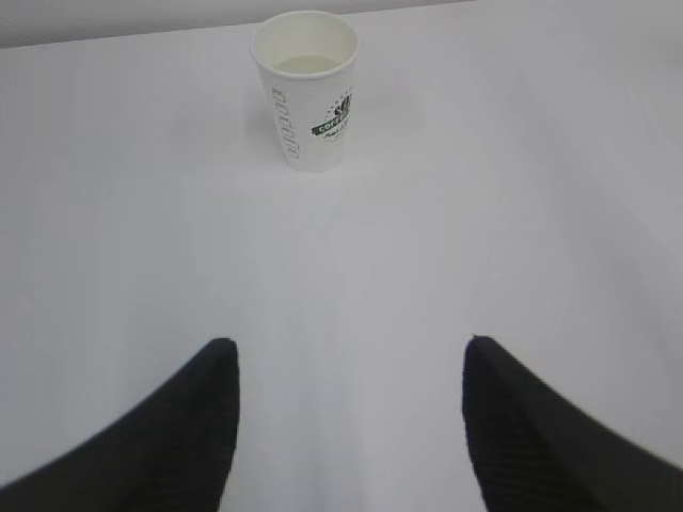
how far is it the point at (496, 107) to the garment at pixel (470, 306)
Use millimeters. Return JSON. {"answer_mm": null}
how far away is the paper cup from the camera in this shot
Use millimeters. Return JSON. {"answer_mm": 402}
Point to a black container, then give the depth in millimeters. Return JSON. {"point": null, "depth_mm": null}
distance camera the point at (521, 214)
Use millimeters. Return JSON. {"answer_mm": 455}
